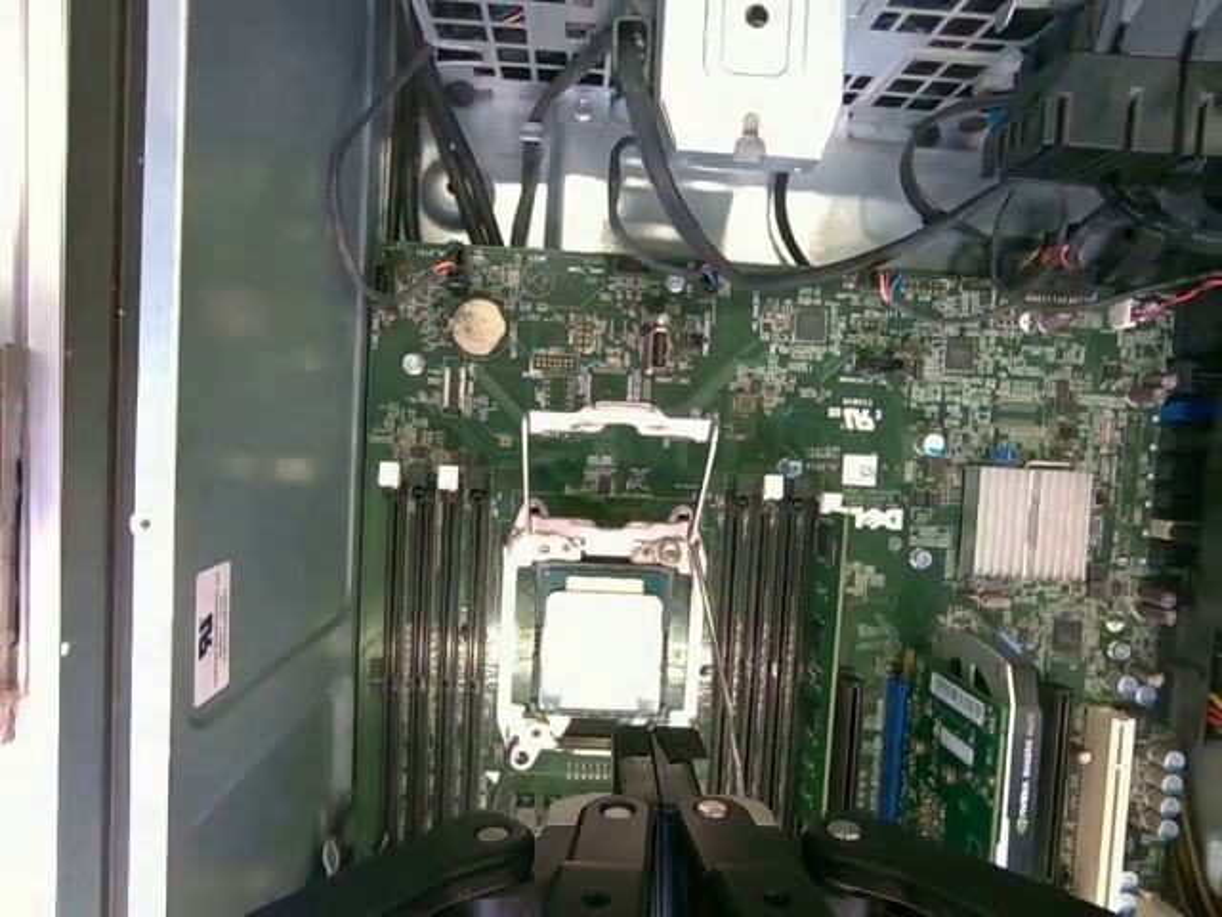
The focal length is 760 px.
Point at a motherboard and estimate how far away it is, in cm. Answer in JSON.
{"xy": [787, 482], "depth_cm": 27.5}
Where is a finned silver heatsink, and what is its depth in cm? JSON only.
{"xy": [1024, 514], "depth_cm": 28.3}
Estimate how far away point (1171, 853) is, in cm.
29.8
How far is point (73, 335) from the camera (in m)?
0.13
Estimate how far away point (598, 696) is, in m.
0.28
